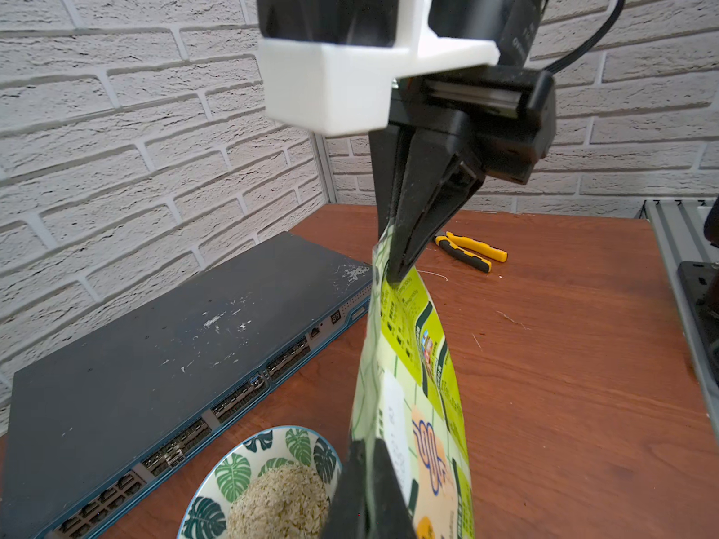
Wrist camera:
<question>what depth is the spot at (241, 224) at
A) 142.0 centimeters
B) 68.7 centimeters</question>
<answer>B</answer>
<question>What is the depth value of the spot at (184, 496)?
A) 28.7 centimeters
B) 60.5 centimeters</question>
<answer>A</answer>
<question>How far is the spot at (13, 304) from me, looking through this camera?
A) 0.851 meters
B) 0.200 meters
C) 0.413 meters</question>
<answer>C</answer>
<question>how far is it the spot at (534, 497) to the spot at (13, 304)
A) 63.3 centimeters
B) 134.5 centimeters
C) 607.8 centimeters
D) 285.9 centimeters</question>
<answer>A</answer>
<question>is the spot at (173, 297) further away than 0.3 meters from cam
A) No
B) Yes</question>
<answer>B</answer>
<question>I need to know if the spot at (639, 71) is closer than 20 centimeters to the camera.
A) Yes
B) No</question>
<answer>B</answer>
